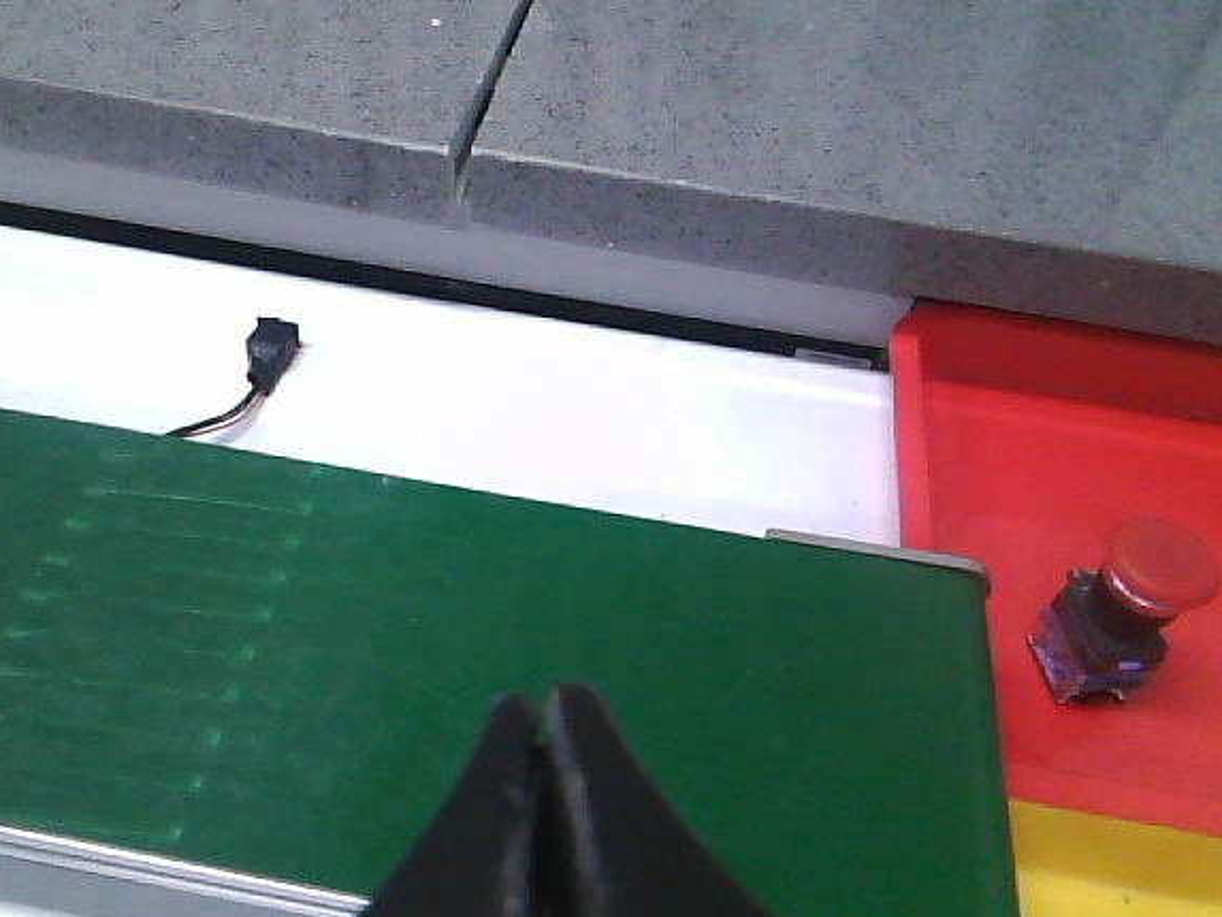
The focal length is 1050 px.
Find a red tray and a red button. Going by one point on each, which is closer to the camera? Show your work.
Red tray: pixel (1046, 431), depth ~ 51.0 cm
Red button: pixel (1161, 570), depth ~ 36.4 cm
Comparison: 36.4 < 51.0
Answer: red button
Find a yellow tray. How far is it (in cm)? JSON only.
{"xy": [1118, 894], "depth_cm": 36.6}
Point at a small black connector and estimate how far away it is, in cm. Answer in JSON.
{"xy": [274, 346], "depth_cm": 50.4}
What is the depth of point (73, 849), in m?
0.295
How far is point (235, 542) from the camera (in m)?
0.359
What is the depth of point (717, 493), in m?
0.475
